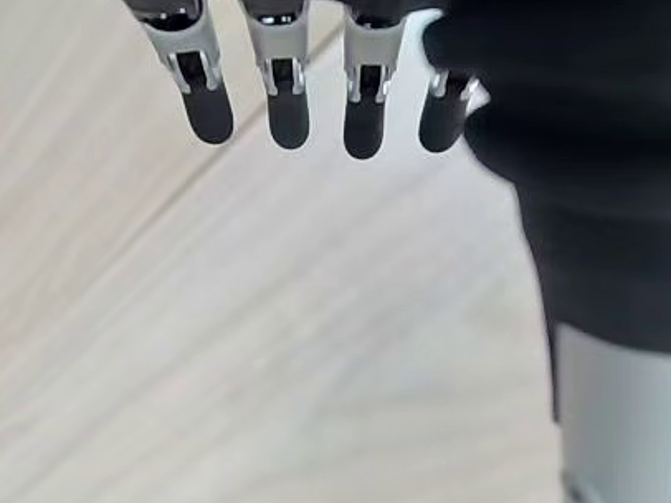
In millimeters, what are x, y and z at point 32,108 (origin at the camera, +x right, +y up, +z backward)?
(-297, 140, -493)

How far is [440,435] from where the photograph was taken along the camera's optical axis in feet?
0.891

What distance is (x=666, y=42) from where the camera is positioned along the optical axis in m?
0.046

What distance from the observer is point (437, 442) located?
272 mm

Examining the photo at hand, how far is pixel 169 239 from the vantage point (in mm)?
388

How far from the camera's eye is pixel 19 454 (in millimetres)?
452

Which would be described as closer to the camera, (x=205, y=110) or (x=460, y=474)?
(x=205, y=110)

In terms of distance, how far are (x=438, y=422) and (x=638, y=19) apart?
0.830 feet

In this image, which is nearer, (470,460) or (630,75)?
(630,75)

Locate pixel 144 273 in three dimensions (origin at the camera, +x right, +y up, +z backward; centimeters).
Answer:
(-15.0, -1.8, -39.7)

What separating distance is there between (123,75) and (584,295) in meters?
0.451

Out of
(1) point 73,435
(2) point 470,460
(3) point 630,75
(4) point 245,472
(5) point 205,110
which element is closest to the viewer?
(3) point 630,75

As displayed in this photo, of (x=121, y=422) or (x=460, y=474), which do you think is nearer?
(x=460, y=474)

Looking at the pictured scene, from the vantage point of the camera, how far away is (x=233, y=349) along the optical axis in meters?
0.344

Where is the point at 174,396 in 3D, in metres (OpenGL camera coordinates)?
(-0.116, -0.104, -0.365)

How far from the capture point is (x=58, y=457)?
0.422 meters

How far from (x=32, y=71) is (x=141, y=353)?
1.037 feet

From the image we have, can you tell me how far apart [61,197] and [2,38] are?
0.213 metres

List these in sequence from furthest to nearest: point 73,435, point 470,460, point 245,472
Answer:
point 73,435 > point 245,472 > point 470,460

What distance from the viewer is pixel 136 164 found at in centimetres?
41.5

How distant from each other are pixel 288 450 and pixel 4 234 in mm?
381

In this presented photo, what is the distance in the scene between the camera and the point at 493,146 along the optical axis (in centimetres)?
6.4
